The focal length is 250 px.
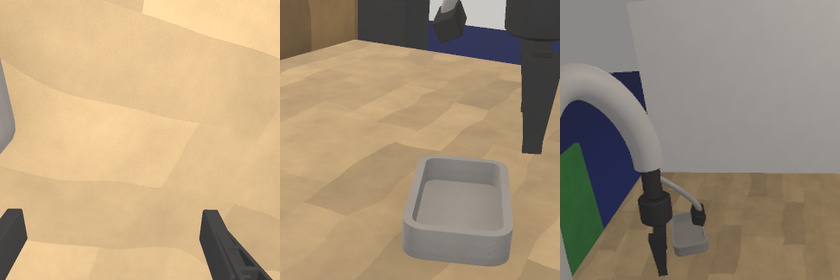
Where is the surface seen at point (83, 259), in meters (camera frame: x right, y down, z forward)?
(-0.045, 0.096, 0.198)

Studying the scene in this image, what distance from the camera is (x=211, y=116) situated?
0.540 feet

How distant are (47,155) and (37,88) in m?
0.042

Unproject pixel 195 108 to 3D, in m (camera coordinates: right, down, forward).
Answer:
(0.035, -0.020, 0.161)

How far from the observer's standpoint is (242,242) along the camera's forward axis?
21.6cm

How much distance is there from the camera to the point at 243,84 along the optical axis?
0.159 metres

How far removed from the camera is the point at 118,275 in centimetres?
21.0

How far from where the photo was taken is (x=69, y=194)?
17.2 centimetres

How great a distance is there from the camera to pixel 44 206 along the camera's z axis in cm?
17.3

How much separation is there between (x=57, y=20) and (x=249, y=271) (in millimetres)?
143

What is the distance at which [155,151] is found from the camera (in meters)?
0.169

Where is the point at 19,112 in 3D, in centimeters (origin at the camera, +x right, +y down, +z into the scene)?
(-7.1, -1.6, 14.6)

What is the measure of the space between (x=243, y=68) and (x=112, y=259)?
0.172 m

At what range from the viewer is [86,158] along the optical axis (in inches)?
6.44

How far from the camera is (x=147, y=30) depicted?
138mm
